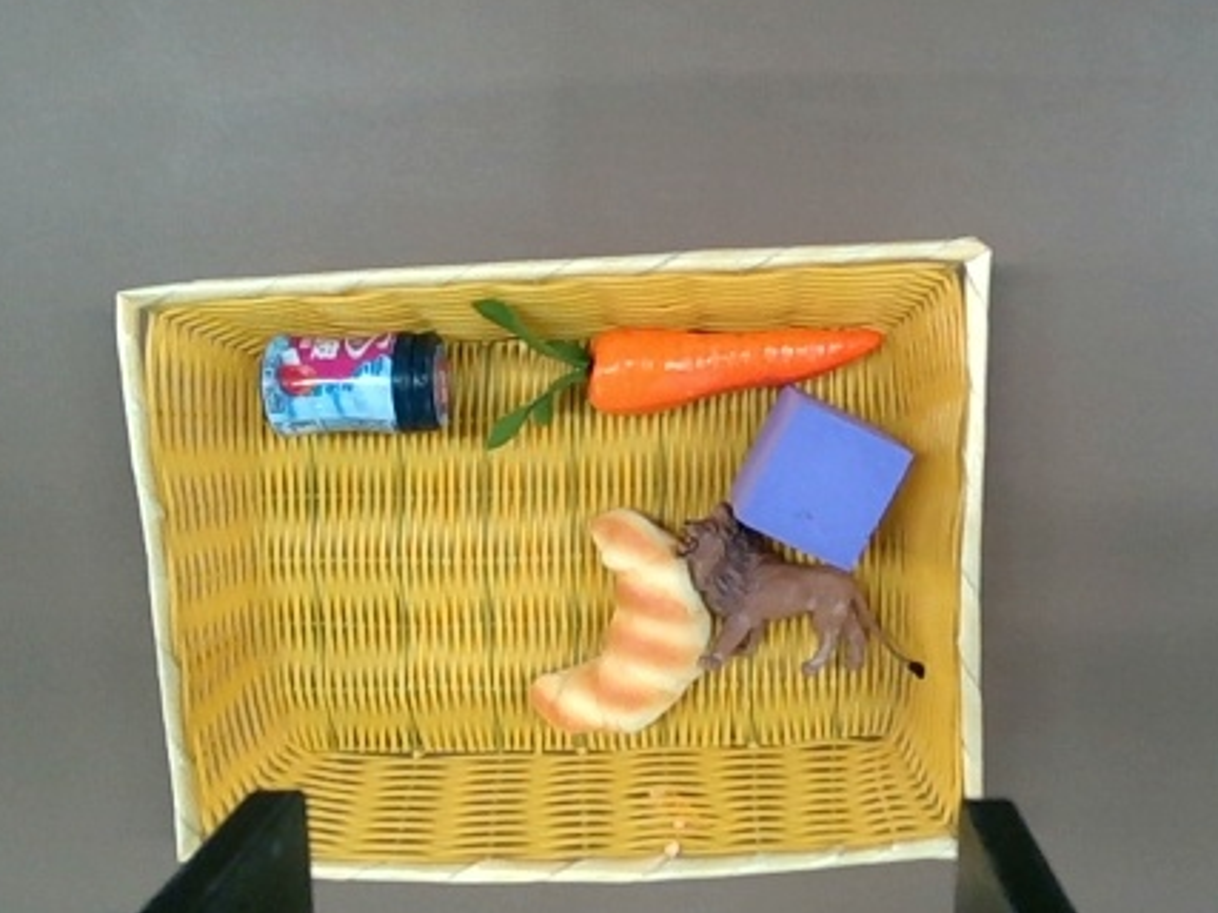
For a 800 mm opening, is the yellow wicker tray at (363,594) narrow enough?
Yes.
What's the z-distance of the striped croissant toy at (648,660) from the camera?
541 mm.
